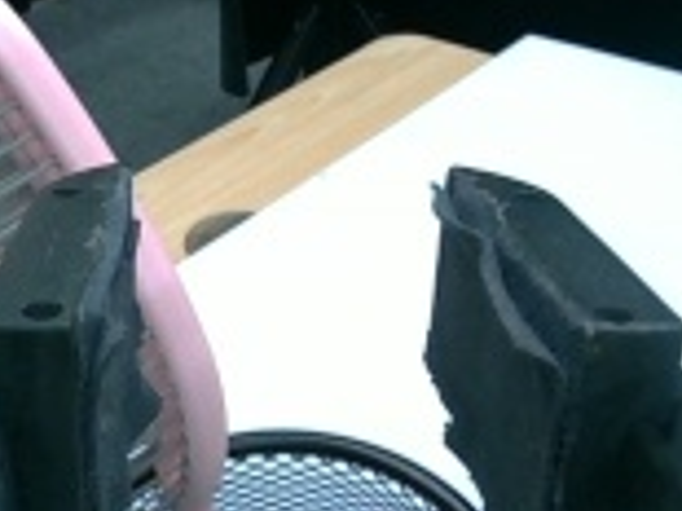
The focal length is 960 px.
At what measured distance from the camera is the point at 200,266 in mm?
419

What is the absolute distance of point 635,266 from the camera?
0.417m

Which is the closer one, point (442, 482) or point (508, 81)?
point (442, 482)

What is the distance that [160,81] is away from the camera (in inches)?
79.17

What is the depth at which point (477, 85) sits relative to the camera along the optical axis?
55.4cm

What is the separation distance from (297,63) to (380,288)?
115.4cm

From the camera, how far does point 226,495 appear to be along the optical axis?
20.2 cm

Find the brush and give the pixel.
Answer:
(19, 134)

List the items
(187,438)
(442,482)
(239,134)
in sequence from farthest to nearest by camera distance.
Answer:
(239,134) → (442,482) → (187,438)

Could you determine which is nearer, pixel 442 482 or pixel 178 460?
pixel 178 460

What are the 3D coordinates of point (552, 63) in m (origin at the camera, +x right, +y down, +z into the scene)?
(0.119, -0.109, 0.570)

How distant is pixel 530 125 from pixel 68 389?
1.521ft

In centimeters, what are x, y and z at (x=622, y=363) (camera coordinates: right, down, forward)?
(2.3, 0.9, 8.1)

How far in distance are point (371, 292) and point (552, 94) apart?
199mm

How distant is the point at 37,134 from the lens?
12.1 cm

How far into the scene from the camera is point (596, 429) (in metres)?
0.083

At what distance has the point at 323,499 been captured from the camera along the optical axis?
20.4 centimetres
